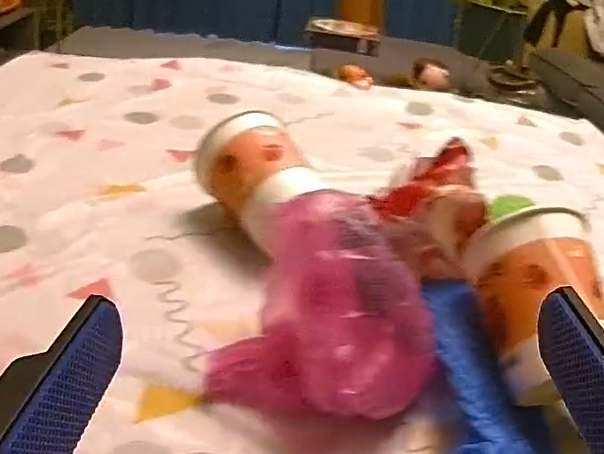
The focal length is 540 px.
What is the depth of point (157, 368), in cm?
23.3
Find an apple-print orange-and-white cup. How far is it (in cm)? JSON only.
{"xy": [250, 166], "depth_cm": 32.4}
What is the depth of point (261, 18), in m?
3.236
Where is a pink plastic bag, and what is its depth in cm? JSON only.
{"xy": [344, 342], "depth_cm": 20.4}
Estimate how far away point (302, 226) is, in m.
0.220
